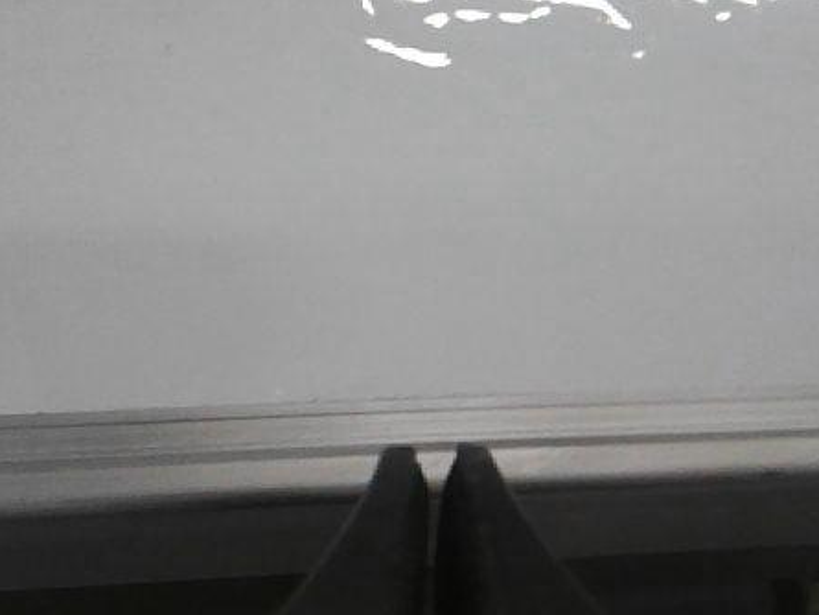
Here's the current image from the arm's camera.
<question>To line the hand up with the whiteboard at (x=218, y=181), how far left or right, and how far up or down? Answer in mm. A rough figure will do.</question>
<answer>left 43 mm / up 21 mm</answer>
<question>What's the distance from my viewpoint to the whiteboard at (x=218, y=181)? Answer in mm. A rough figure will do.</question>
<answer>185 mm</answer>
